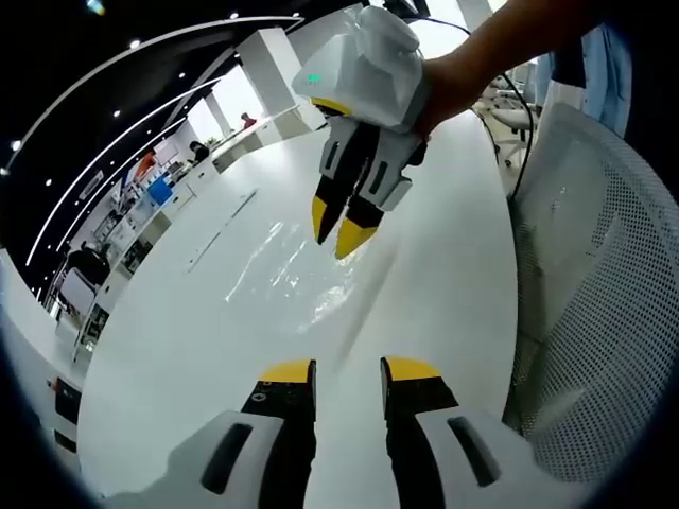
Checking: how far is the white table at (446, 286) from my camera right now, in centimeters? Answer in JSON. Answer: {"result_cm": 20.7}
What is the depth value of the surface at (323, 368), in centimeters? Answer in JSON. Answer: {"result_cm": 19.4}
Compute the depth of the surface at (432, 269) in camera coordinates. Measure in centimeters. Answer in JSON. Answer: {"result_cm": 22.6}
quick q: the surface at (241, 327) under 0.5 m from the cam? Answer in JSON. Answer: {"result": true}
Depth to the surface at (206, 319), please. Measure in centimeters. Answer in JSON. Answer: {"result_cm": 29.9}
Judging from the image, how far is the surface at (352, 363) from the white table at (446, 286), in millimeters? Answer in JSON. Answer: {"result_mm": 117}
